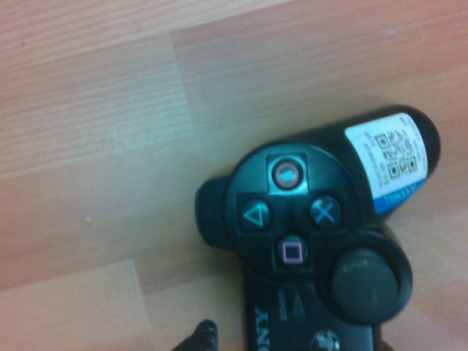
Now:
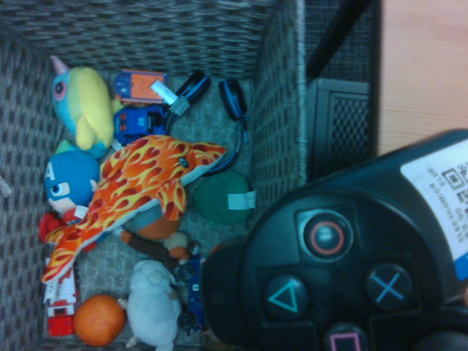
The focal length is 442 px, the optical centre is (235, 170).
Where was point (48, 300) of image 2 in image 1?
out of view
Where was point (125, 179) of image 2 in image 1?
out of view
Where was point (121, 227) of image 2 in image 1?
out of view
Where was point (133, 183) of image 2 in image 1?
out of view
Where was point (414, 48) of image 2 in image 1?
out of view
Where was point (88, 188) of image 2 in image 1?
out of view
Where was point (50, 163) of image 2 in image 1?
out of view
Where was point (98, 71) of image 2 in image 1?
out of view
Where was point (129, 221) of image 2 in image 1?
out of view
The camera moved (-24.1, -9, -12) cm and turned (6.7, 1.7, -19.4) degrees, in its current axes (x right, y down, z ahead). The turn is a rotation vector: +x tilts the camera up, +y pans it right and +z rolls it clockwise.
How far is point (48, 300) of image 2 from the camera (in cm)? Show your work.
Same point in image 1: out of view, so can't triangulate
Estimated depth ~ 72.6 cm
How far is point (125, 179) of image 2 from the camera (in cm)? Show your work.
Same point in image 1: out of view, so can't triangulate
Estimated depth ~ 65.5 cm
